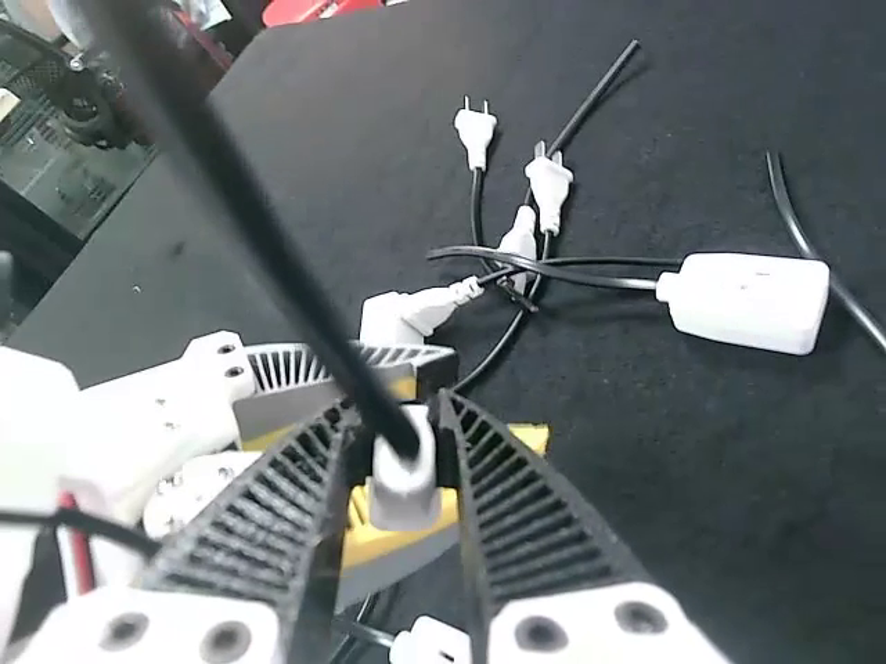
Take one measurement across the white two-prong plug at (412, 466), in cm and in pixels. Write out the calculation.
Actual size ≈ 1.2 cm
Edges: (371, 470), (436, 465)
Size in pixels = √((436 − 371)² + (470 − 465)²) = 65 px
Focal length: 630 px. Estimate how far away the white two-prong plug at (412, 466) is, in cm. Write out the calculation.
Distance from the camera = focal length × actual size ÷ size in pixels = 630 × 1.2 ÷ 65 = 11.6 cm
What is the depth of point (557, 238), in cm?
31.2
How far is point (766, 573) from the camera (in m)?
0.194
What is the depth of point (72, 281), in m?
0.599
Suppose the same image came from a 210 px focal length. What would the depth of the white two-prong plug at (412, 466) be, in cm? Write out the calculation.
Distance from the camera = focal length × actual size ÷ size in pixels = 210 × 1.2 ÷ 65 = 3.9 cm
